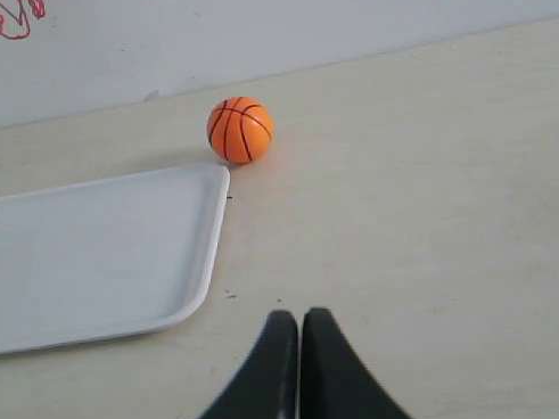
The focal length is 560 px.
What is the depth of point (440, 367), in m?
0.305
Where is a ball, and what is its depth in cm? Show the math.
Location: (241, 129)
Edges: (240, 97), (240, 164)
Size in the image = 164 - 97 = 67 px
Physical size: about 6.1 cm
Distance = focal length * physical size / size in the image = 560 * 6.1 / 67 = 51.0 cm
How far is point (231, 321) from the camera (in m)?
0.366
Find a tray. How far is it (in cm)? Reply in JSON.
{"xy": [8, 328], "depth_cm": 40.6}
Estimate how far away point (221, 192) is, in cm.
47.9
